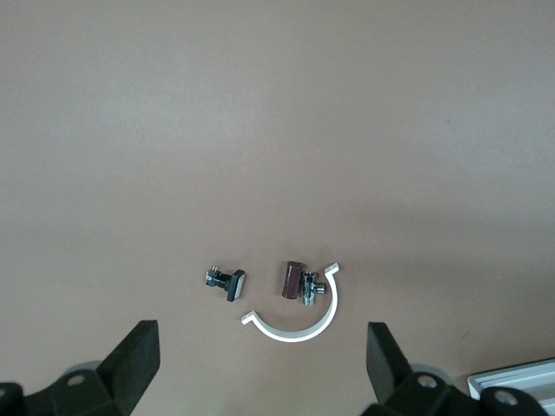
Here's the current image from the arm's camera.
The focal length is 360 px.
Compute the depth of pixel (462, 170) in camera coordinates. Reply in plain English.
Answer: Pixel (462, 170) appears at a camera distance of 59.1 centimetres.
Quick one: depth of pixel (292, 32)? Reply in plain English.
Answer: Seen from the camera, pixel (292, 32) lies at a depth of 57.8 centimetres.
Estimate the camera's range to pixel (440, 182). Reply in plain English.
Answer: Pixel (440, 182) lies at roughly 59.6 centimetres from the camera.
Depth reading at pixel (227, 344)? Reply in plain English.
Answer: By my estimate, pixel (227, 344) is 66.0 centimetres from the camera.
Let me know whether pixel (167, 244) is farther from the camera than 40 centimetres. Reply YES or NO.
Answer: YES.
Say whether pixel (67, 46) is located less than 76 centimetres from the camera that shot this. Reply YES or NO.
Answer: YES.
